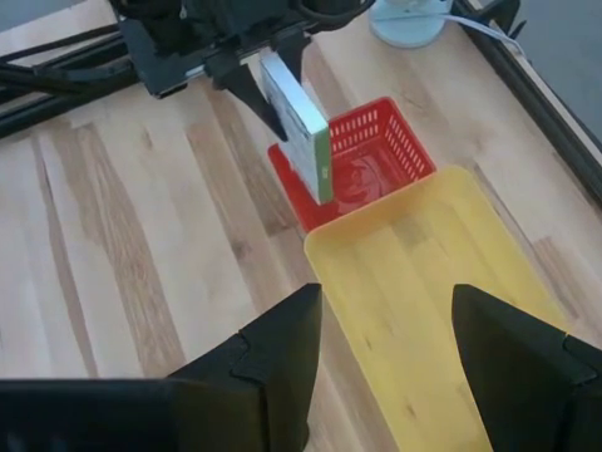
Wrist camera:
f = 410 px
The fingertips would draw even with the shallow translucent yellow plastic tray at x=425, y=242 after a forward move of 33cm.
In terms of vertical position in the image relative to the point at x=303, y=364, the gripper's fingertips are further up.
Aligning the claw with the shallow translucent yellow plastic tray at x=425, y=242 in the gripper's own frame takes 8cm right and 12cm down.
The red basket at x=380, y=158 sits 40cm from the gripper's fingertips.
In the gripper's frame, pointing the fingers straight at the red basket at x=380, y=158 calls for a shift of 3cm right and 4cm down.
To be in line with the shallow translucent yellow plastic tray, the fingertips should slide 8cm right.
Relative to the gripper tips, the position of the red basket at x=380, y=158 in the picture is higher.
